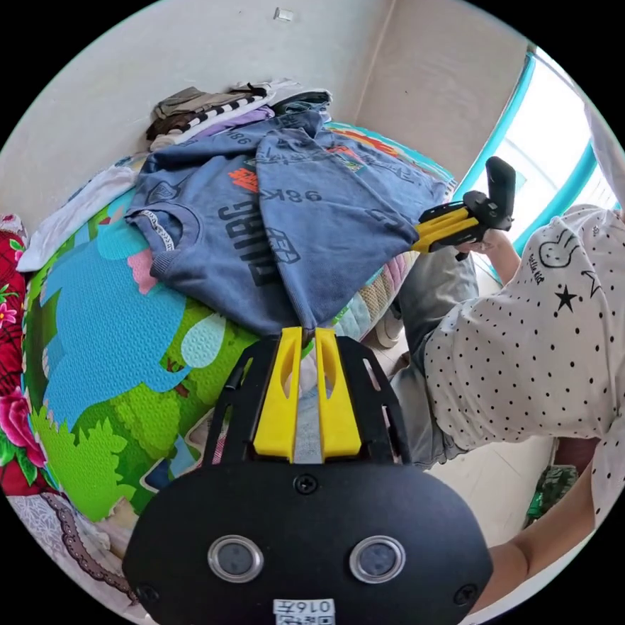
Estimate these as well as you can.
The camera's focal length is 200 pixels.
[request] i need the depth for the spot at (421, 325)
[reply] 20.4 inches
[request] what is distance of the spot at (144, 387) to the camera
[reply] 5.7 inches
[request] depth of the spot at (355, 387)
[reply] 3.2 inches
[request] Check whether the distance from the camera to the spot at (314, 166) is below 9.3 inches. (yes/no)
[reply] no
[request] Which is further into the scene, the spot at (301, 176) or the spot at (191, 406)?
[reply] the spot at (301, 176)
[request] Between the spot at (355, 387) and the spot at (197, 436), how far is it?
[reply] 6.3 inches
